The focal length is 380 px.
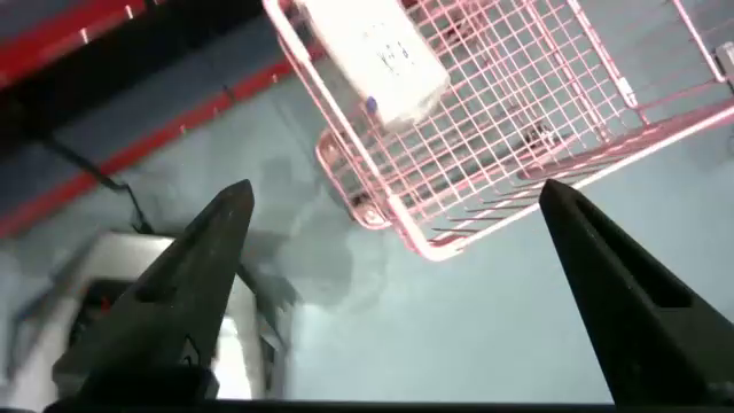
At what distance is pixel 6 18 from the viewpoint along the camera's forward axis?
54.6 cm

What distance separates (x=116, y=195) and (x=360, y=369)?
2.830 ft

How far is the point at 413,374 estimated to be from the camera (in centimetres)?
113.3

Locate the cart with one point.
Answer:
(517, 149)

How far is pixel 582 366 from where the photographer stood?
1.166 meters

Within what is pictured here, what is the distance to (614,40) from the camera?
1.169 metres

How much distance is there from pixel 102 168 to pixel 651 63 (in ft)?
5.477

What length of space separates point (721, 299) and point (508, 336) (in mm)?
763

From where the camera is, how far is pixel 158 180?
104.2 centimetres

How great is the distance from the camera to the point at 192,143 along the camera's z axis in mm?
1041

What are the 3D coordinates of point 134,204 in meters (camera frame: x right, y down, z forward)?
(-0.648, -0.002, 1.028)

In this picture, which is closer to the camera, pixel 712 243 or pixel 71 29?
pixel 71 29

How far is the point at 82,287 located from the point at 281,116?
0.629 metres

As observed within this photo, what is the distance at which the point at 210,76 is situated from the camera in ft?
3.131

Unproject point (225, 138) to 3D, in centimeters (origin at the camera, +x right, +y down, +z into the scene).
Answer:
(-39.9, -19.0, 104.6)

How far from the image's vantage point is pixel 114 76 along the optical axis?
0.932 metres

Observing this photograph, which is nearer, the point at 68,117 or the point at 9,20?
the point at 9,20

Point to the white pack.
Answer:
[373, 52]
